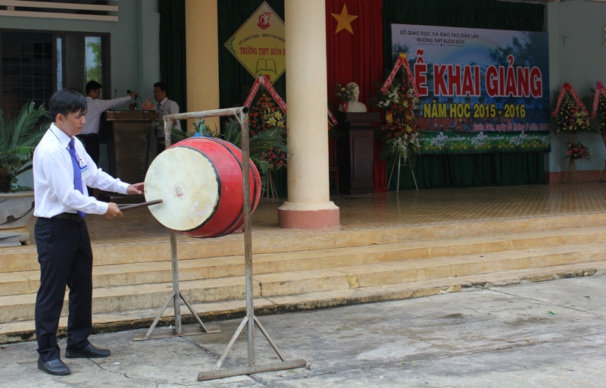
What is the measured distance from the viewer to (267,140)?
24.4ft

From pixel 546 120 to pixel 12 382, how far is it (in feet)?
43.7

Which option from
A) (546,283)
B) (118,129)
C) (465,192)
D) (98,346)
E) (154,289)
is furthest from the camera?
(465,192)

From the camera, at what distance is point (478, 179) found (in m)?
14.7

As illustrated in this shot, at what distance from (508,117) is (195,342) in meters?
11.3

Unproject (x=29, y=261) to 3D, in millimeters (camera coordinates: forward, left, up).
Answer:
(6281, 2424, -602)

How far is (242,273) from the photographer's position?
21.9 ft

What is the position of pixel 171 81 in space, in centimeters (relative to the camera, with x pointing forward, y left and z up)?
(1159, 215, 184)

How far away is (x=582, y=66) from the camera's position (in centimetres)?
1573

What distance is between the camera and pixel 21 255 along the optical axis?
6.25 metres

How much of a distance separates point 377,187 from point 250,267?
9.25m

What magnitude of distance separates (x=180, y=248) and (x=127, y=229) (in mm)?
1398

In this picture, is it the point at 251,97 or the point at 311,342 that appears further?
the point at 251,97

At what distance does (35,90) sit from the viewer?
1100 cm

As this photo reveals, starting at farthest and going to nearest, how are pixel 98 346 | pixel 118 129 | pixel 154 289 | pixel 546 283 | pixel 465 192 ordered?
pixel 465 192
pixel 118 129
pixel 546 283
pixel 154 289
pixel 98 346

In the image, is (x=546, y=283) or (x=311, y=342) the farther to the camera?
(x=546, y=283)

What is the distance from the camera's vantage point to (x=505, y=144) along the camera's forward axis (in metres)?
14.7

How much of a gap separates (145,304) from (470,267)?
11.1ft

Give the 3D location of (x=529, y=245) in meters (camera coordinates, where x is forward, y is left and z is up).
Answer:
(8.22, -2.63, -0.59)

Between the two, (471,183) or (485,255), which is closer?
(485,255)

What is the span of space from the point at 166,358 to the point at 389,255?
3314 millimetres

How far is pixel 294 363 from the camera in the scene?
4.38 meters

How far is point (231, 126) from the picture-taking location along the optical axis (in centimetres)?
734
